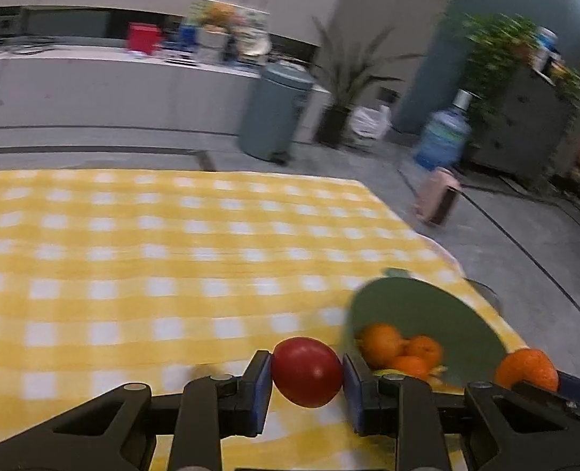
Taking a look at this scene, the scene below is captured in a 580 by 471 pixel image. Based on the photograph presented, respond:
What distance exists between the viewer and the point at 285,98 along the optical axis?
161.1 centimetres

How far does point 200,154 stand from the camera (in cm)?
163.0

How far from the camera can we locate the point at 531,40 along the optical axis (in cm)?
223.3

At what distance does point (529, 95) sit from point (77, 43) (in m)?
2.94

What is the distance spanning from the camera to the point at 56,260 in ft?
1.24

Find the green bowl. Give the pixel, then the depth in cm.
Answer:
(422, 305), 42.1 cm

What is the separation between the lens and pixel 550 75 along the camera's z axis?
9.003 ft

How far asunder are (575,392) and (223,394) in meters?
0.24

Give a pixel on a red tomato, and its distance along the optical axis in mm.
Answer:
(307,372), 132 mm

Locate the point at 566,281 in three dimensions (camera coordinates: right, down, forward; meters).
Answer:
(1.597, 0.236, 1.894)

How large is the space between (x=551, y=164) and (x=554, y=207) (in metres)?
0.52

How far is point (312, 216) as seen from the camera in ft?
2.03

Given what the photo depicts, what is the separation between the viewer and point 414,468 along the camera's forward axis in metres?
0.06

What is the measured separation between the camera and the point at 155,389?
30.1cm

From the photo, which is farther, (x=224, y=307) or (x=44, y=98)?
(x=44, y=98)

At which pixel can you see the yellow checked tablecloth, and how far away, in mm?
(96,257), 402 mm

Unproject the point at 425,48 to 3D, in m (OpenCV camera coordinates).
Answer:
(0.859, -1.241, 2.296)

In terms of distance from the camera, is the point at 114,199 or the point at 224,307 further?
the point at 114,199

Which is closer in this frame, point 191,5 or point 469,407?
point 469,407

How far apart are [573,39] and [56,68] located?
13.155 feet
